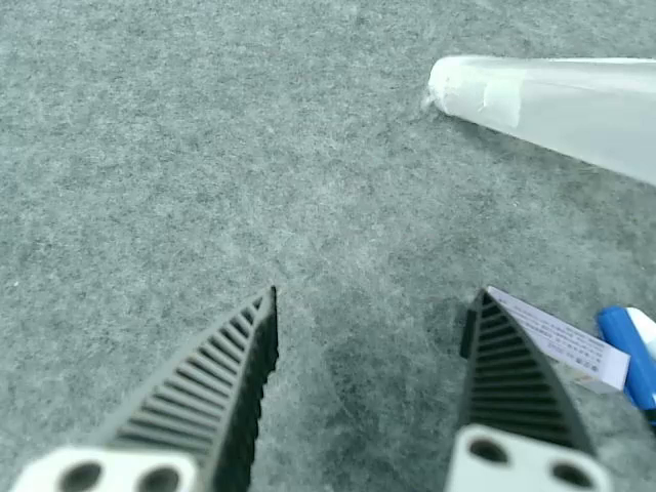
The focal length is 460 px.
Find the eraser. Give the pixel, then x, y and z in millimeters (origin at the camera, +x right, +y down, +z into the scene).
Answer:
[559,339], at (89, 35, 179)

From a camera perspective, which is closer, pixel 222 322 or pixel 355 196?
pixel 222 322

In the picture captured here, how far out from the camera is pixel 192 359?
0.331 ft

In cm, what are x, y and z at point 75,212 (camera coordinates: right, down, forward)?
(-11.5, -1.6, 21.2)

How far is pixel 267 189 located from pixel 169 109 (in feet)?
0.238

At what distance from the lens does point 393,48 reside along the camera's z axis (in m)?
0.275

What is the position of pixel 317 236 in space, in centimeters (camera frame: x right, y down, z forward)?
(-0.4, -0.6, 21.2)

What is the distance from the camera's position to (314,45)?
27.3cm

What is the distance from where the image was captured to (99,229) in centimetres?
20.9

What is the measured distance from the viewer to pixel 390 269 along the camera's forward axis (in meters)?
0.206

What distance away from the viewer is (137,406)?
0.087 metres

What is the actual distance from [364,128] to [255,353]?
0.167 m

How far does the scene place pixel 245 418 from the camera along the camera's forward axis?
0.094 meters

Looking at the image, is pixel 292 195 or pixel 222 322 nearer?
pixel 222 322

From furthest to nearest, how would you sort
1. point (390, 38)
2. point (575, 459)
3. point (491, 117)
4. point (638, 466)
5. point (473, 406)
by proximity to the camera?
point (390, 38), point (491, 117), point (638, 466), point (473, 406), point (575, 459)

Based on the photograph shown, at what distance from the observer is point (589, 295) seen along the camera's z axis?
8.07 inches

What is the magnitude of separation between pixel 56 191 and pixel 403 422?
0.608 feet

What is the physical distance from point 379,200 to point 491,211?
0.054 metres
